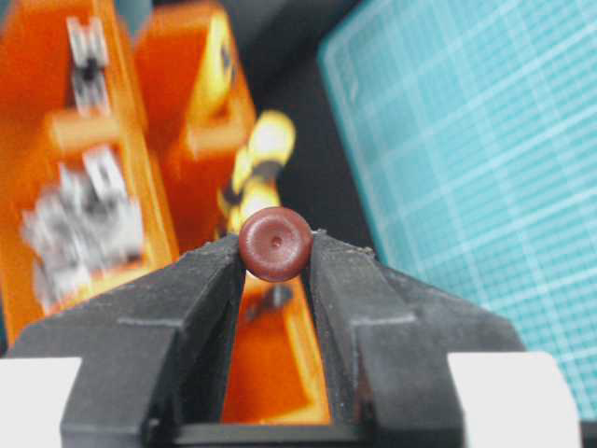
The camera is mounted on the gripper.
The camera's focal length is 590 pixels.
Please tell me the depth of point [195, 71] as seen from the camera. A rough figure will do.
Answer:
51 centimeters
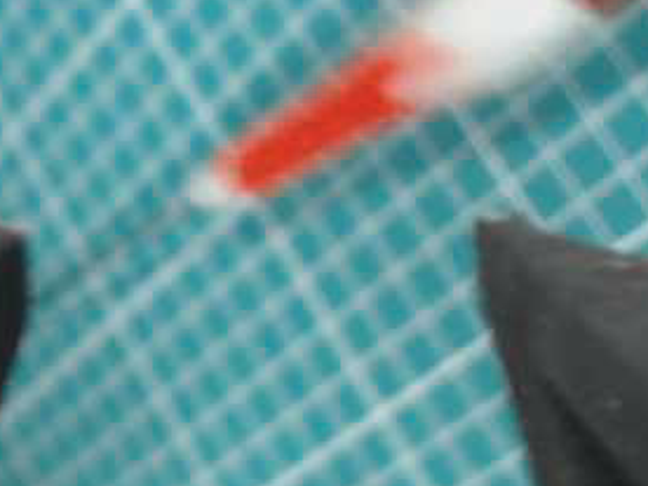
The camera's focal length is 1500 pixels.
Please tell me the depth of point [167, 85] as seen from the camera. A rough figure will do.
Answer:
31 centimeters
